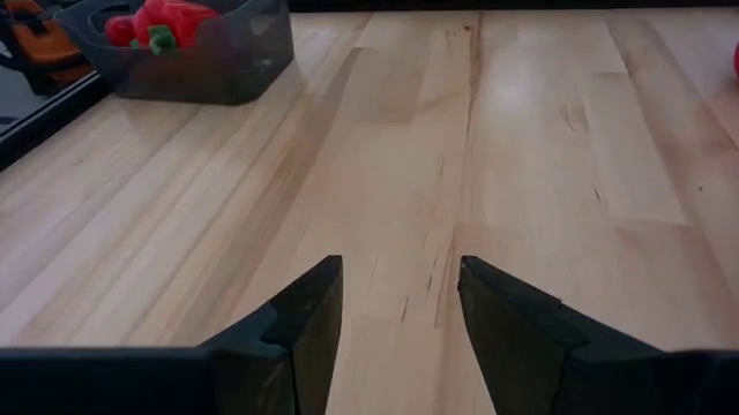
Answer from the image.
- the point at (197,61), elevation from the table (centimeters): 4
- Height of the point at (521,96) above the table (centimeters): 0
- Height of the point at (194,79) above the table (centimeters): 3
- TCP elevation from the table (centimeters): 9
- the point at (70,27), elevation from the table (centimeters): 7
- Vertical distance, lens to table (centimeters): 18
